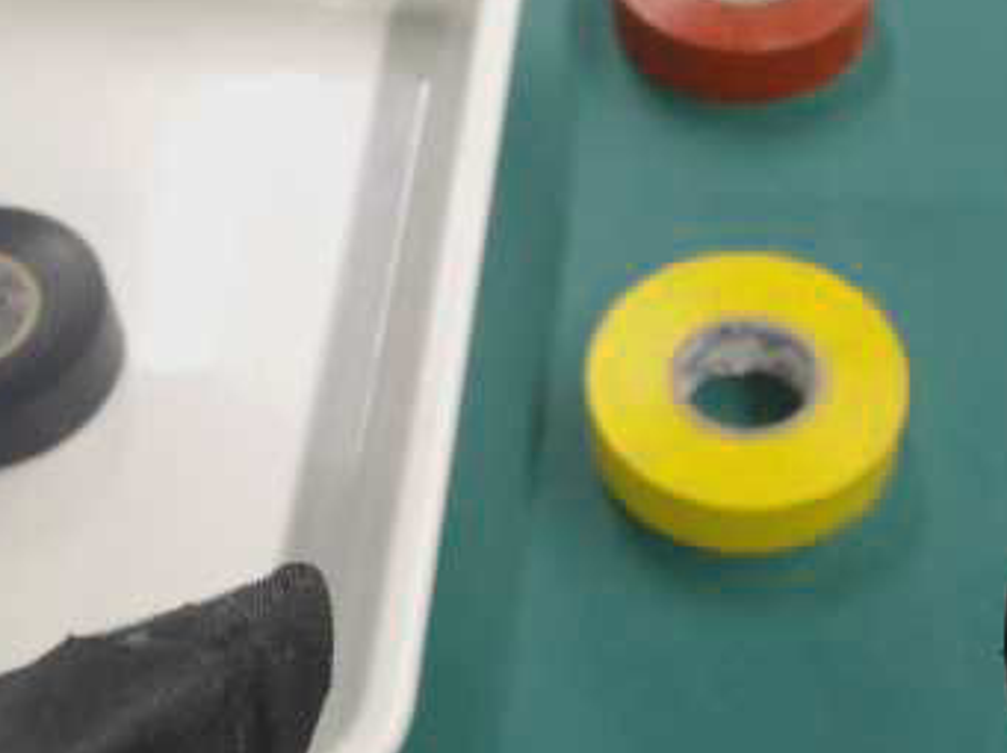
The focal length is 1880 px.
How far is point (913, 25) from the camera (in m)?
0.532
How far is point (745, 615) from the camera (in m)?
0.423
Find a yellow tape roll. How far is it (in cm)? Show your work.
Position in the image: (716, 317)
Endpoints: (589, 404), (905, 404)
Span in pixels = 905 - 589 = 316 px
Actual span ~ 7.3 cm
Depth = focal length * actual span / span in pixels = 1880 * 7.3 / 316 = 43.4 cm
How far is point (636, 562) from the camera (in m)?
0.431
